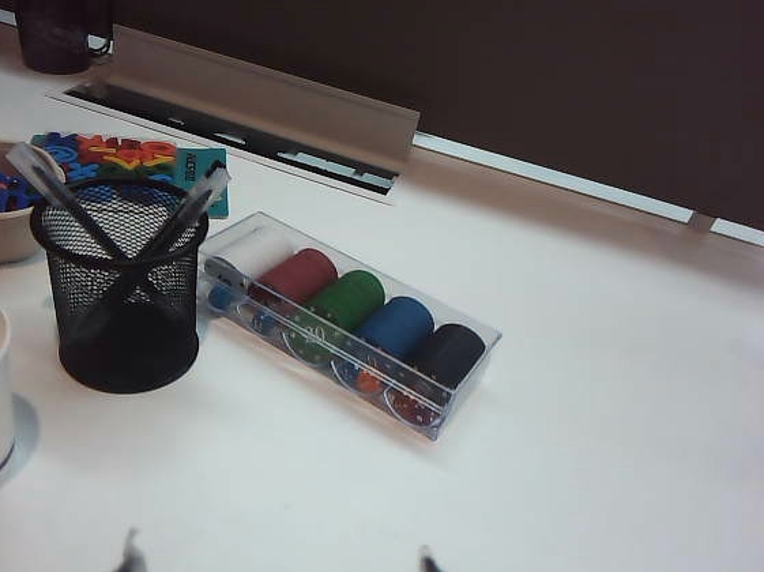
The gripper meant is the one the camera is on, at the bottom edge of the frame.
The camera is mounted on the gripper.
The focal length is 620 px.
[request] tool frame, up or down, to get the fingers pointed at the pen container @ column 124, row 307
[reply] down
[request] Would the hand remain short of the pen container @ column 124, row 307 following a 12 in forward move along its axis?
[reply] no
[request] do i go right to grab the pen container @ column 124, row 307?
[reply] no
